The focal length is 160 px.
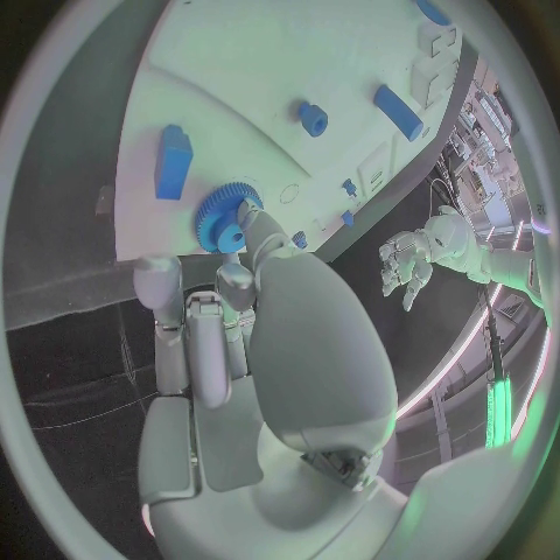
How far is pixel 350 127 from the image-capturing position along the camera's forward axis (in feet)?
0.32

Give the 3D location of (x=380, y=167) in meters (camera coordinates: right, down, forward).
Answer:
(0.162, -0.138, 0.187)

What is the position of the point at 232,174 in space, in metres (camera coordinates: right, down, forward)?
(-0.031, -0.061, 0.102)

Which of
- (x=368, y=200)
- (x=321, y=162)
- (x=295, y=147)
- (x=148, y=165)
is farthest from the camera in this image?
(x=368, y=200)

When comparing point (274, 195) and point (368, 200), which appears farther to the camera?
point (368, 200)

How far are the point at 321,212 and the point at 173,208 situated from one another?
8.21 inches

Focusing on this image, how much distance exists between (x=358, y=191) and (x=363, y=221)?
0.23 meters

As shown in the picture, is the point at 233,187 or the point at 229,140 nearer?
the point at 229,140

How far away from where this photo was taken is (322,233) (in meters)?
0.32

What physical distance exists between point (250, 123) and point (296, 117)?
0.03 metres

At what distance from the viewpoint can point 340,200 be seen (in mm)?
230

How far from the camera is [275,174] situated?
12.5 centimetres

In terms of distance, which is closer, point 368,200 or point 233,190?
point 233,190

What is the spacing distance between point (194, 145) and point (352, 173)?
7.73 inches

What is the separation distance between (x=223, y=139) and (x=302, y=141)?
53mm

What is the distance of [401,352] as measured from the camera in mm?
868

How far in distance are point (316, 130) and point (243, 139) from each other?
0.148 feet

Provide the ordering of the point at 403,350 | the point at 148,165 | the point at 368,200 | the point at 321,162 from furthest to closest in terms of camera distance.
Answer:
the point at 403,350
the point at 368,200
the point at 321,162
the point at 148,165

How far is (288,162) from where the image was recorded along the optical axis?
0.12 m

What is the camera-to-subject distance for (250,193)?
4.53 inches

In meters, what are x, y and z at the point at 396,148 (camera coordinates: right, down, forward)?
(0.174, -0.151, 0.157)

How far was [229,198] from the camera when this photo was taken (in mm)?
107

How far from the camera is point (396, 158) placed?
0.587 feet
